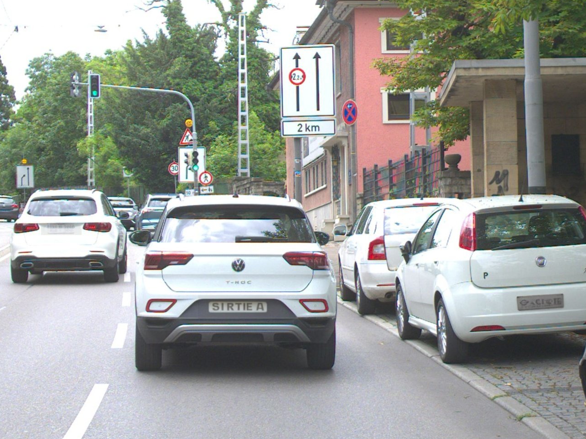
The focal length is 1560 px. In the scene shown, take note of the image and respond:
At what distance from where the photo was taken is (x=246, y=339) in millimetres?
12600

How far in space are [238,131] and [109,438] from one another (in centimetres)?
6617

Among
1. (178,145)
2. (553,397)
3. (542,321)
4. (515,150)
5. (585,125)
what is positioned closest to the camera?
(553,397)

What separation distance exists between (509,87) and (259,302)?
13153 mm

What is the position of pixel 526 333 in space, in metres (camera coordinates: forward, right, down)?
(13.69, 2.05, 0.99)

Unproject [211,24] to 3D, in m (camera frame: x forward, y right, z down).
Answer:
(79.28, -4.14, -9.83)

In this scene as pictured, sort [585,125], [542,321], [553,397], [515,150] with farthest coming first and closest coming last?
[585,125] > [515,150] > [542,321] > [553,397]

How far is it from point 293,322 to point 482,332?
201 cm

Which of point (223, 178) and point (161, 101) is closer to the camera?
point (223, 178)

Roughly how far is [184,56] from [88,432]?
6746cm

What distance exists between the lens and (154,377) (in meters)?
13.1

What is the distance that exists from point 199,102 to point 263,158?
9759 mm

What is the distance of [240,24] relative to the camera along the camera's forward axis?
7825cm

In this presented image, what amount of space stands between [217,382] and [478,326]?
7.84 feet

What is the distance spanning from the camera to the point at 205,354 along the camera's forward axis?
43.6 ft

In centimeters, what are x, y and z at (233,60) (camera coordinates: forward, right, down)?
(7805, -299, -788)

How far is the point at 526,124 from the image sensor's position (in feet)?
81.8

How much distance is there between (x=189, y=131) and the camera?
2978 inches

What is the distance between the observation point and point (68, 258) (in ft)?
86.5

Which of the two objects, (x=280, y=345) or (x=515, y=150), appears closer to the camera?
(x=280, y=345)

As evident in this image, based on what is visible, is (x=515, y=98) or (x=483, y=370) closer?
(x=483, y=370)

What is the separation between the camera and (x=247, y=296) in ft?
41.6

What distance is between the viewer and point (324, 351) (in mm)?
12736
